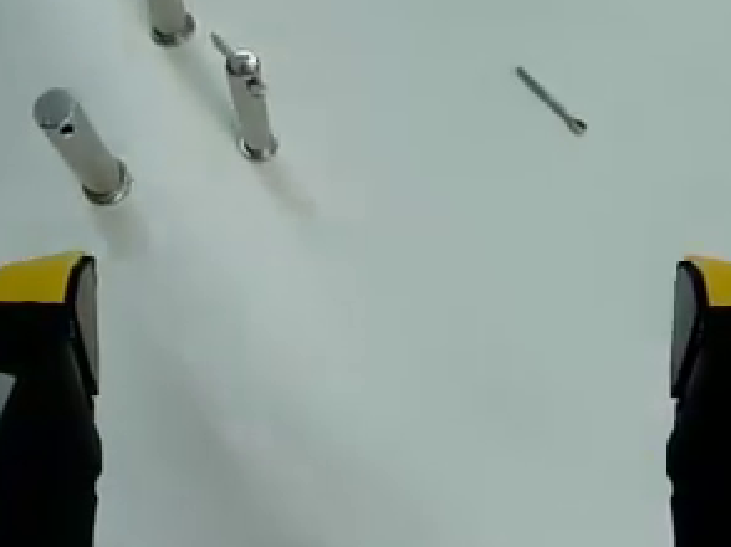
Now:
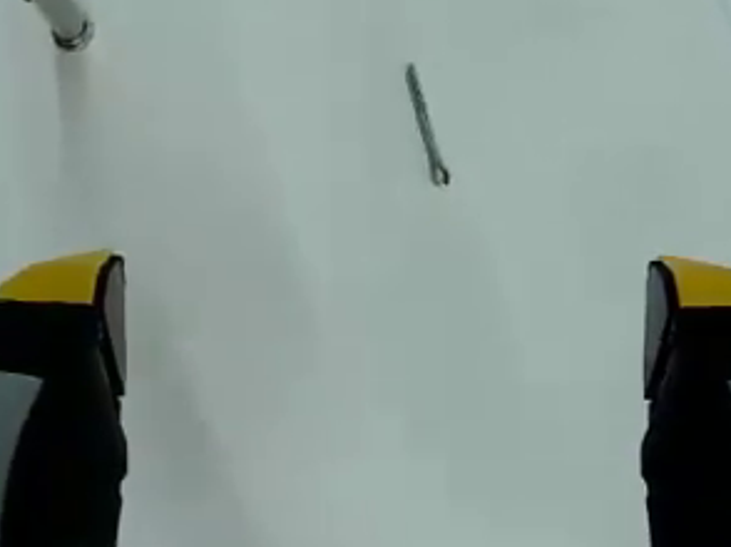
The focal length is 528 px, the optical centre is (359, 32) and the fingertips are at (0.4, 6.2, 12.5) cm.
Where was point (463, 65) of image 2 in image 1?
[550, 53]
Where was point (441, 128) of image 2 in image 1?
[562, 97]
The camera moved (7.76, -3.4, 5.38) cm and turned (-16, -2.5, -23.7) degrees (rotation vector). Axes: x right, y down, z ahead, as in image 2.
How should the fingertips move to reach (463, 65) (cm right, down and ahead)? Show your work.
In image 1: (550, 53)
Lens distortion: too large to triangulate
Depth ~ 22.8 cm
Right of the camera = (x - centre x) * depth / focal length = (463 - 359) * 22.8 / 528 = 4.5 cm
Down from the camera = (y - centre y) * depth / focal length = (65 - 32) * 22.8 / 528 = 1.4 cm
From the fingertips = (right, down, depth) - fingertips = (4.5, 1.4, 22.8) - (0.4, 6.2, 12.5) = (4.1, -4.8, 10.3) cm
Between the fingers? no
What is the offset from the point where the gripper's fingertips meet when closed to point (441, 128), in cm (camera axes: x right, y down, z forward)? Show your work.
In image 1: (562, 97)
Lens distortion: too large to triangulate
Depth ~ 21.4 cm
Right of the camera = (x - centre x) * depth / focal length = (441 - 359) * 21.4 / 528 = 3.3 cm
Down from the camera = (y - centre y) * depth / focal length = (128 - 32) * 21.4 / 528 = 3.9 cm
From the fingertips = (right, down, depth) - fingertips = (3.3, 3.9, 21.4) - (0.4, 6.2, 12.5) = (2.9, -2.3, 8.9) cm
Between the fingers? no
